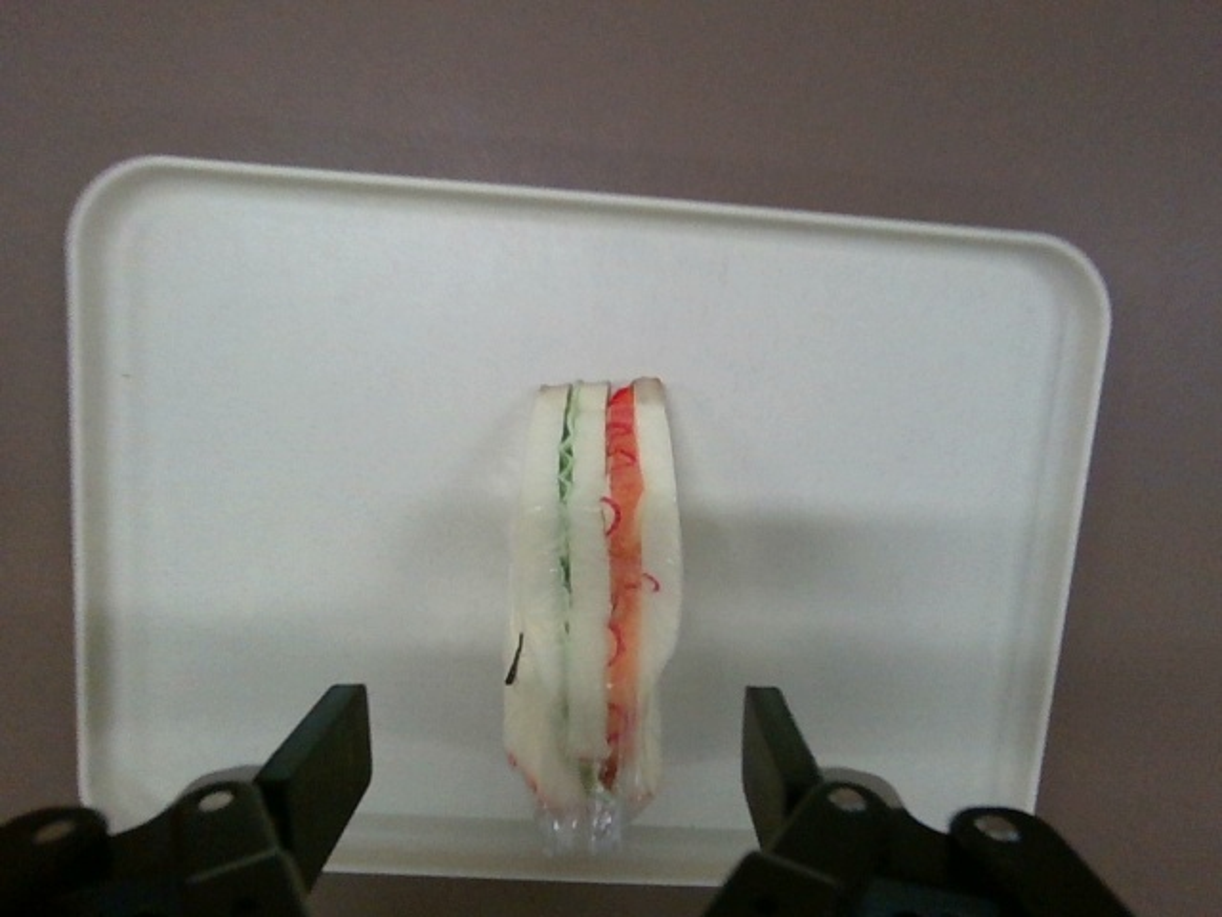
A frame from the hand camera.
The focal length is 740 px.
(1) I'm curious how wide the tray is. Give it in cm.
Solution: 27.3
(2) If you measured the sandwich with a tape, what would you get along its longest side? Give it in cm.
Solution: 15.0
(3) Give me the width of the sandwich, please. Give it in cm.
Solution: 5.0
